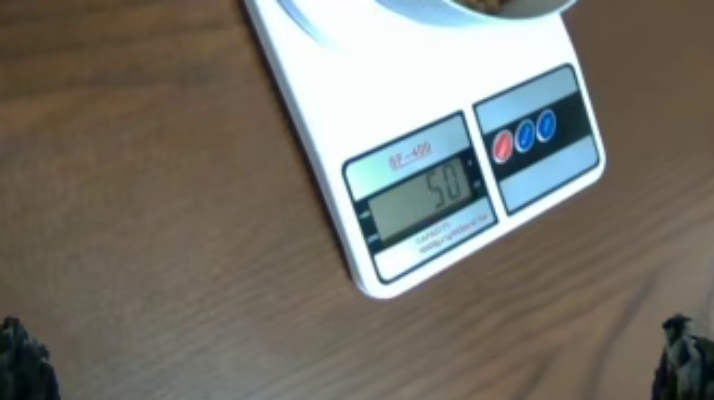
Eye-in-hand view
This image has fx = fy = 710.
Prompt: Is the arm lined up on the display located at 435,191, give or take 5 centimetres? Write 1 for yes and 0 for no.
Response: 0

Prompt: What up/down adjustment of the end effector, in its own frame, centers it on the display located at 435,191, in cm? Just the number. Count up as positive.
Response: -9.2

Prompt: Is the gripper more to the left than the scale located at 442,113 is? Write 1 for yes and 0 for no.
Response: 1

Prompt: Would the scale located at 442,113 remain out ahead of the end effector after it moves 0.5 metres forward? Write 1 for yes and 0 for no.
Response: 0

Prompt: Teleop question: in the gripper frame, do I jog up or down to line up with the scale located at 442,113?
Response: down

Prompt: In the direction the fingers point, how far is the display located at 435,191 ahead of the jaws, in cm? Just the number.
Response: 19.7

